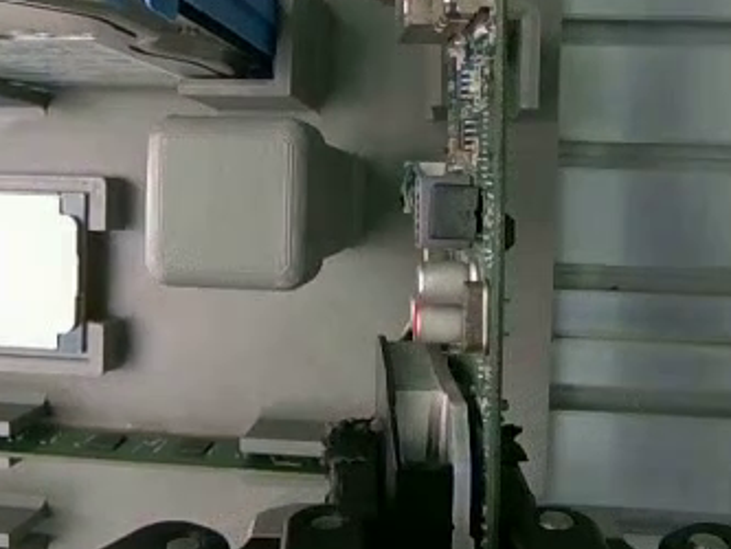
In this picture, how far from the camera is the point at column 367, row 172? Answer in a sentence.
In this image, the depth of the point at column 367, row 172 is roughly 28.2 centimeters.
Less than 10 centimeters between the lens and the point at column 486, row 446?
No.
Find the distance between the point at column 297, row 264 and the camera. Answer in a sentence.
Looking through the camera, the point at column 297, row 264 is about 14.4 centimeters away.
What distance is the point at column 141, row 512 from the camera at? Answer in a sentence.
The point at column 141, row 512 appears at a camera distance of 30.1 centimeters.
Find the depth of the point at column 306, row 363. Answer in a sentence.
The distance between the camera and the point at column 306, row 363 comes out to 29.0 centimeters.
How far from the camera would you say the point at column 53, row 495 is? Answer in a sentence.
Relative to the camera, the point at column 53, row 495 sits at a depth of 30.5 centimeters.
